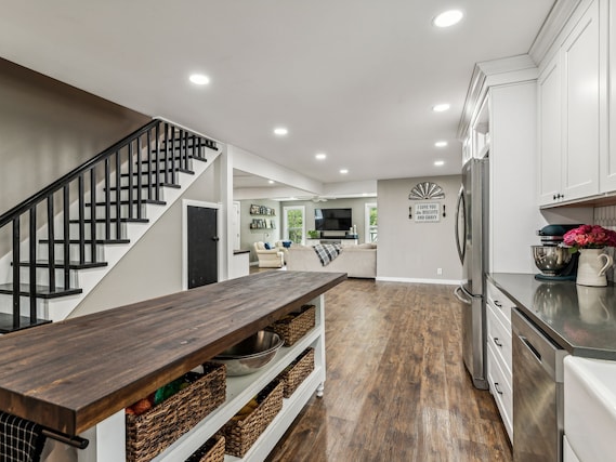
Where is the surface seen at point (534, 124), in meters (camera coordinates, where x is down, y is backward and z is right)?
(-0.74, -2.48, 1.57)

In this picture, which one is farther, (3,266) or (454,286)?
(454,286)

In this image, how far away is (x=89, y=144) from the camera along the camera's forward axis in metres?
3.75

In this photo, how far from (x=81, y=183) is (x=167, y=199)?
109cm

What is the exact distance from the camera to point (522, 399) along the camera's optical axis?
4.95 ft

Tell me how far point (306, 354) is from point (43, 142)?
10.6ft

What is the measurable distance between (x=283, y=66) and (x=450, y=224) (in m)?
6.08

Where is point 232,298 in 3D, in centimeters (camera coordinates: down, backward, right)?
(33, -171, -38)

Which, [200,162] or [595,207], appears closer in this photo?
[595,207]

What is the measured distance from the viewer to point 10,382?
0.73 metres

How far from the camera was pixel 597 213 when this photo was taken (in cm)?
232

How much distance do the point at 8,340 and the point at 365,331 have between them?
3.53 metres

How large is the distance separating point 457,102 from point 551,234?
1.69 metres

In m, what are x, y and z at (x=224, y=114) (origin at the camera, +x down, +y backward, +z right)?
(-1.23, -3.60, -0.88)

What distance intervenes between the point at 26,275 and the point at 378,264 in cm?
662

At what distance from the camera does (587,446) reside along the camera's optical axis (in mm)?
919

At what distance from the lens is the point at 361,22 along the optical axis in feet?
6.70

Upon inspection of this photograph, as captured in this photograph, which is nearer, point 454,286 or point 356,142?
point 356,142

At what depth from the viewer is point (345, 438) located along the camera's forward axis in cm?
199

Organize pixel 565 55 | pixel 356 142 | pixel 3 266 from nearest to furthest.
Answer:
pixel 565 55 < pixel 3 266 < pixel 356 142

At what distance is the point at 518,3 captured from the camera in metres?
1.91

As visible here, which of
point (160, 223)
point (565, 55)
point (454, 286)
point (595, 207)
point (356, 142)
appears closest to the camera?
point (565, 55)

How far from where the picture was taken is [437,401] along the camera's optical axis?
8.04 feet
